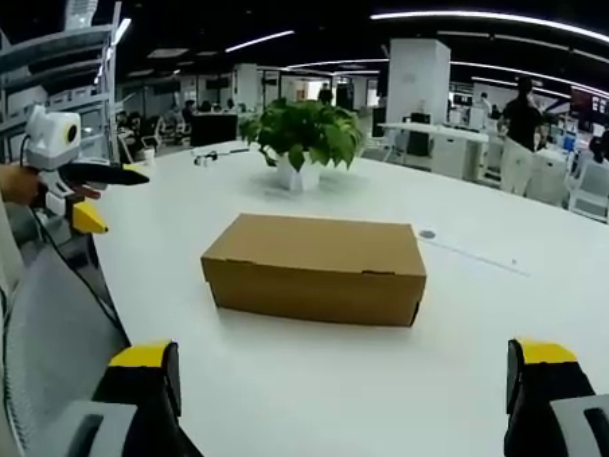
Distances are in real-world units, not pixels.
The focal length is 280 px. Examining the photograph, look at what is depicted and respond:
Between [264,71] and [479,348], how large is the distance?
21.470 ft

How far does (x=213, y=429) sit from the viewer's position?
233 millimetres

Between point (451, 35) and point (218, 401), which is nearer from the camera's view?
point (218, 401)

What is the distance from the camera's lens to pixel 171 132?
509.7cm

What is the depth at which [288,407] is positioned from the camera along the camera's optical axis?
0.26 metres

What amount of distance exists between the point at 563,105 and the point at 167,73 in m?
9.13

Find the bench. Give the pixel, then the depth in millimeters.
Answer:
(448,360), 296 millimeters

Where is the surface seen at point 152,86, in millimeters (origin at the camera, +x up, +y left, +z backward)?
(3256, 3707, -5401)

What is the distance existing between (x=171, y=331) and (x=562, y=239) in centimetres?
91.5

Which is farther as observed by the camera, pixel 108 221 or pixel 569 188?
pixel 569 188

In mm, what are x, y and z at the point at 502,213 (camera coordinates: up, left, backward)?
(44, -594, -707)

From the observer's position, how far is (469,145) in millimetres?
2728

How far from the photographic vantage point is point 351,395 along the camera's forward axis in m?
0.27

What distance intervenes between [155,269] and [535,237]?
2.950ft

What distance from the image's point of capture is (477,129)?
430.3 cm

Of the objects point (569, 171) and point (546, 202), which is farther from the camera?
point (546, 202)

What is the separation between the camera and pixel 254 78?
5765 millimetres

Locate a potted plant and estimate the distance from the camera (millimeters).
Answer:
(303, 137), 785 millimeters

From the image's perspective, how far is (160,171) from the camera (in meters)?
1.26
